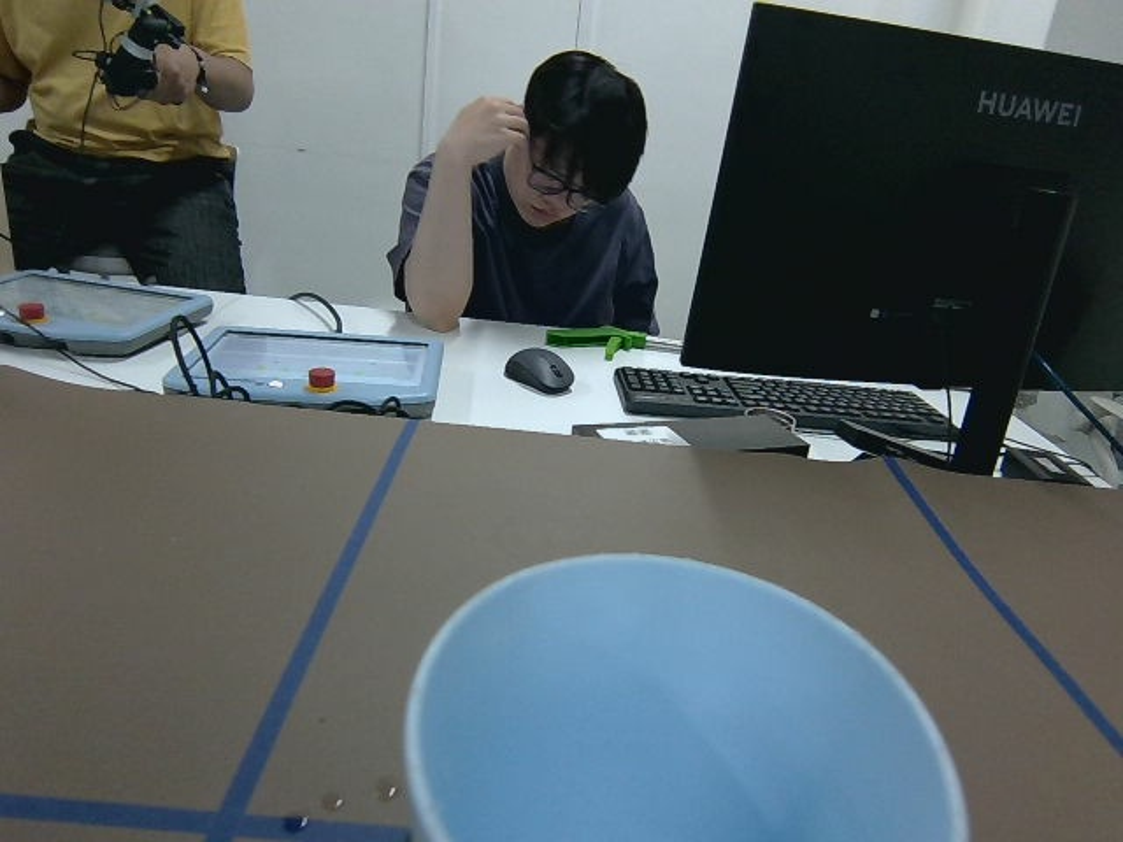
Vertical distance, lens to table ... 27.3 cm
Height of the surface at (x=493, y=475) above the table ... 0.0 cm
